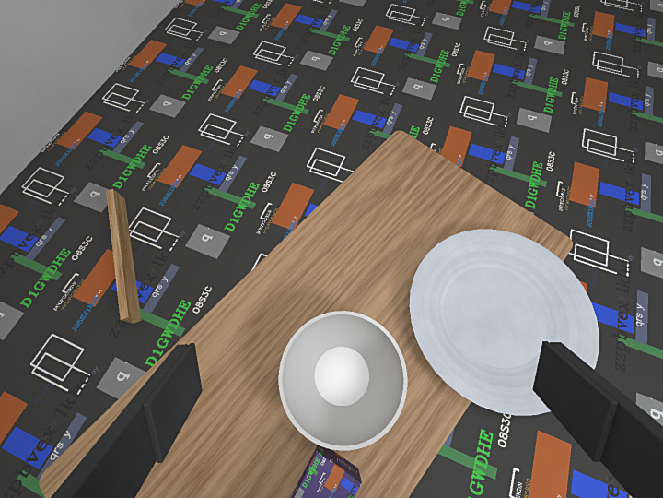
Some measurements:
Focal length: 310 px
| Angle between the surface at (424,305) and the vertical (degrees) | 68 |
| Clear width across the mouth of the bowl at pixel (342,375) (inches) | 4.4 |
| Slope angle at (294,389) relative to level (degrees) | 60 |
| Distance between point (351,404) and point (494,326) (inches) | 7.0 |
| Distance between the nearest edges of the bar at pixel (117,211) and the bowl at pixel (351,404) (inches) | 7.0 |
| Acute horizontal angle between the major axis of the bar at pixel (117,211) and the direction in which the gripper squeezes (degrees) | 70 |
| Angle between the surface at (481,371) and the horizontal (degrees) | 22 |
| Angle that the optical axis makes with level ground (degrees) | 68 |
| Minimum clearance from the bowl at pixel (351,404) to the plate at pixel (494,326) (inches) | 1.3 |
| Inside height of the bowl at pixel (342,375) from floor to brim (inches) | 1.7 |
